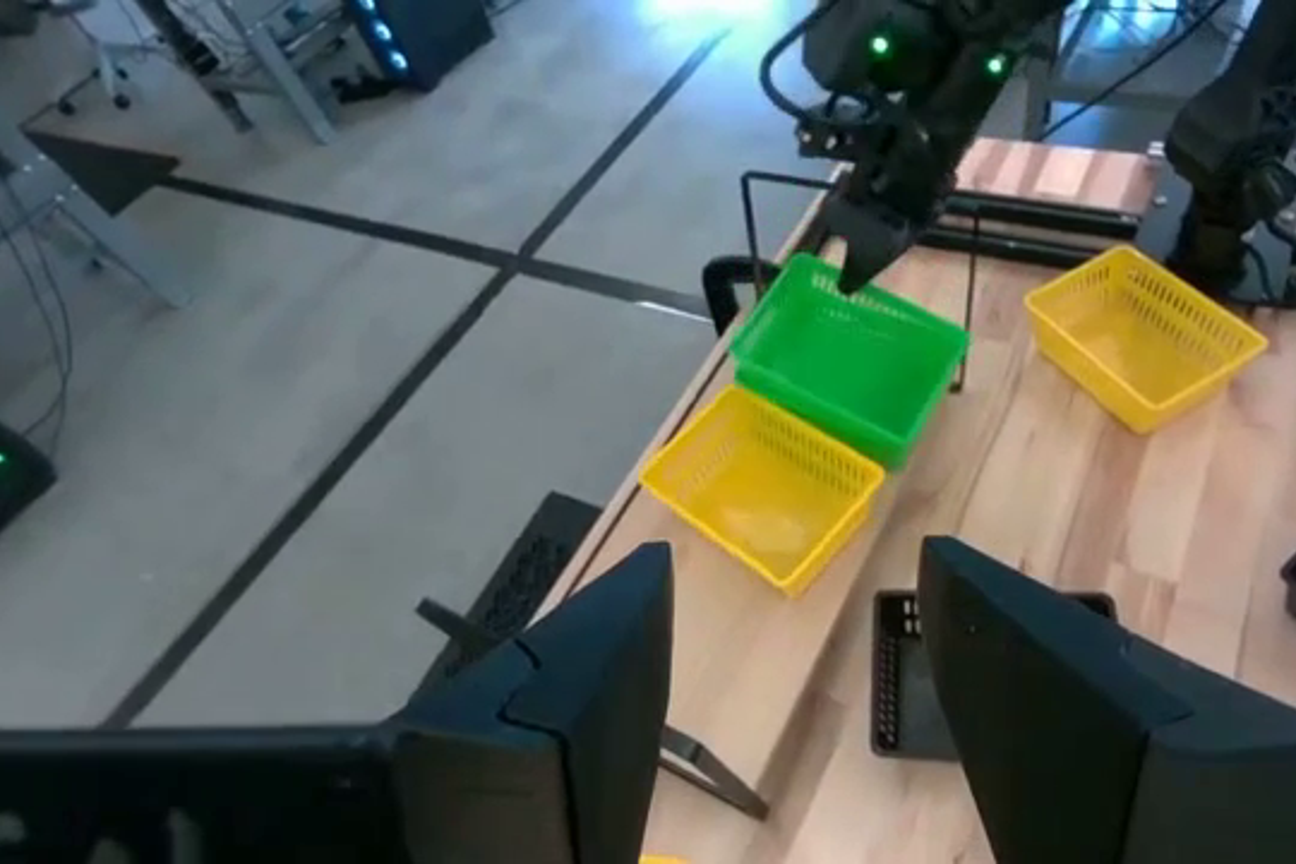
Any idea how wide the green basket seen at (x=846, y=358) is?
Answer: 15.9 centimeters
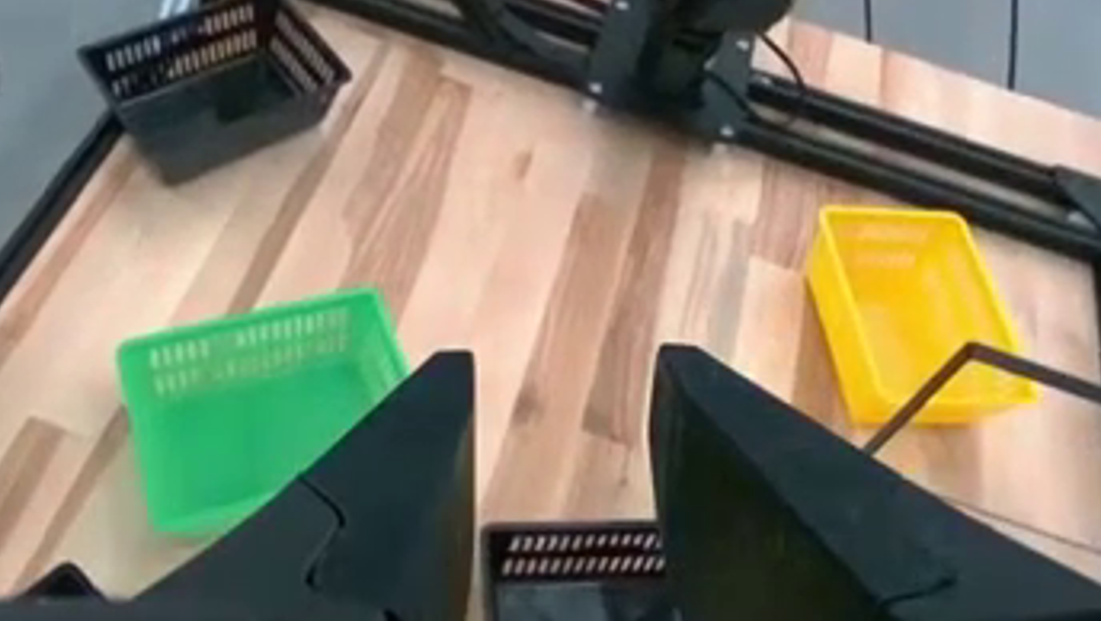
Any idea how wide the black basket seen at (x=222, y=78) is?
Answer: 15.7 centimeters
